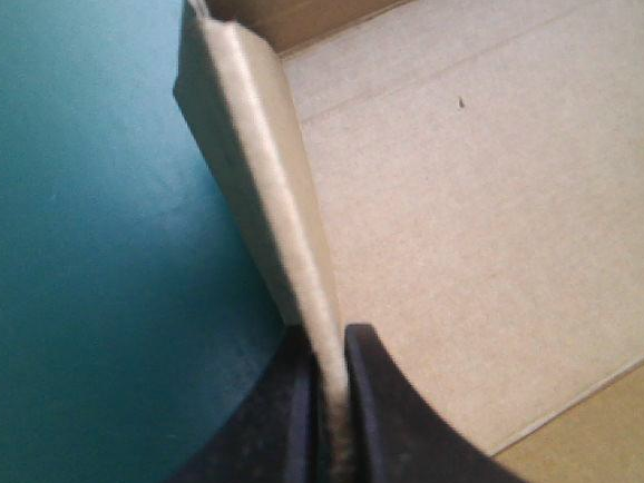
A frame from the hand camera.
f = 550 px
Is the spot at pixel 226,250 more than 10 centimeters from where the picture was taken? True or false?

True.

Which would the camera see as farther away: the spot at pixel 477,436 or the spot at pixel 234,407? Tell me briefly.

Looks like the spot at pixel 234,407.

Estimate the true distance between the spot at pixel 477,436 and the spot at pixel 226,250. Tell me briefly.

Somewhere around 13.5 centimeters.

Between the spot at pixel 71,194 and the spot at pixel 233,297, what's the distance? Tell me briefly.

Straight line: 8.6 centimeters.

How far is the spot at pixel 56,65 from where the picture was taken? Tell me briefly.

Depth: 25.0 centimeters.

